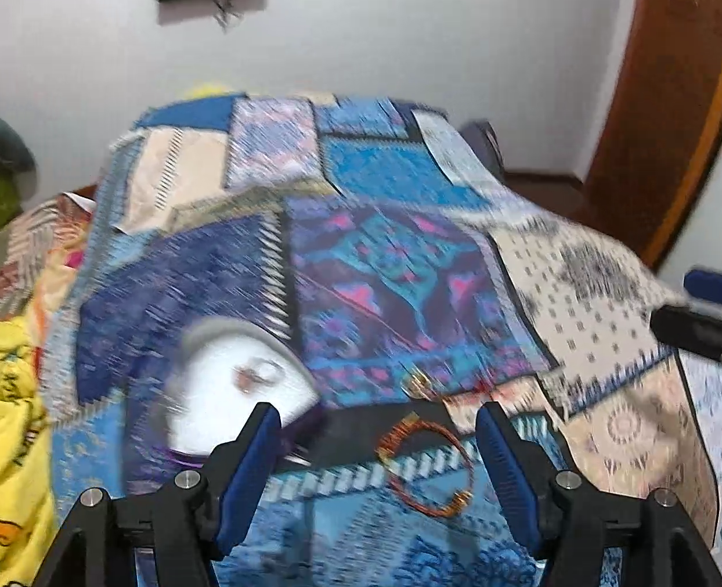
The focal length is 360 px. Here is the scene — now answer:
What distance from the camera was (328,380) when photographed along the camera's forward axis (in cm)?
22.9

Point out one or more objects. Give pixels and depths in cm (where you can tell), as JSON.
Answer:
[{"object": "orange bracelet", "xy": [428, 469]}, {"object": "patchwork bedspread", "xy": [378, 268], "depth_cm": 29.4}, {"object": "purple heart-shaped box", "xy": [239, 391], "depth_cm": 19.3}, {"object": "wooden door", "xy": [668, 106]}]

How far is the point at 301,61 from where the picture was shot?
1.18 metres

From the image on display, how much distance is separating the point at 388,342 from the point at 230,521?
205 mm

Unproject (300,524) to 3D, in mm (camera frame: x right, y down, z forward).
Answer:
(-33, 118, 154)

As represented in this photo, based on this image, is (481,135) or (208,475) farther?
(481,135)

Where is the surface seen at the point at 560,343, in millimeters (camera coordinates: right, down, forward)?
(171, 41, 270)

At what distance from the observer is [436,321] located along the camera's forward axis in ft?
0.92

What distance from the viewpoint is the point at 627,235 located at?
1.58 metres

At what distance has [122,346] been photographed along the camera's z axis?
0.745ft

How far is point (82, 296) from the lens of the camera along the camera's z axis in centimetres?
26.8

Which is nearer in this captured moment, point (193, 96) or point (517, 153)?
point (193, 96)

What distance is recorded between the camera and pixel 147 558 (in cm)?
13.8

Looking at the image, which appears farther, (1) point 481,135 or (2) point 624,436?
(1) point 481,135

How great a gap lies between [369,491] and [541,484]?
13.1 centimetres

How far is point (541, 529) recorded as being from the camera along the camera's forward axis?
0.06 m

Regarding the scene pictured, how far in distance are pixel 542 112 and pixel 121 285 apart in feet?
6.67

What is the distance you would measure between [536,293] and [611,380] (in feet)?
0.39
